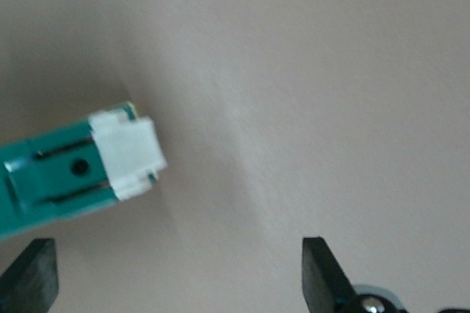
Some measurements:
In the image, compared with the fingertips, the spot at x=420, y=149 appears higher.
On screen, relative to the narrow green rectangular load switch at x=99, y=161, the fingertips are lower.
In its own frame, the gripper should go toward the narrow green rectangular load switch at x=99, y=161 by 3.9 centimeters left and 2.7 centimeters up.
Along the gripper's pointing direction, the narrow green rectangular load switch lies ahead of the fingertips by 3.7 centimeters.
